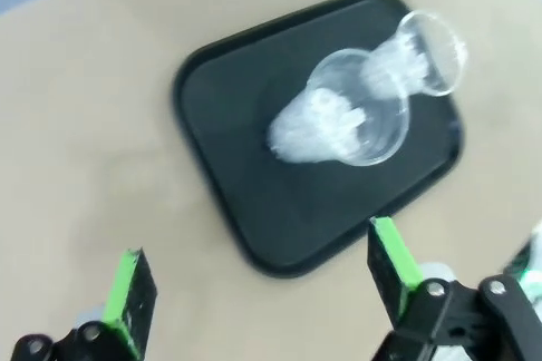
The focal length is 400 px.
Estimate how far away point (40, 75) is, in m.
0.391
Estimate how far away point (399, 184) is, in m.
0.496
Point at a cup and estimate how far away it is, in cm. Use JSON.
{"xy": [337, 120], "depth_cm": 34.8}
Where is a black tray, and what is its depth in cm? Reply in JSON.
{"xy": [294, 215], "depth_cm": 44.9}
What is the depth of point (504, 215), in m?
0.556
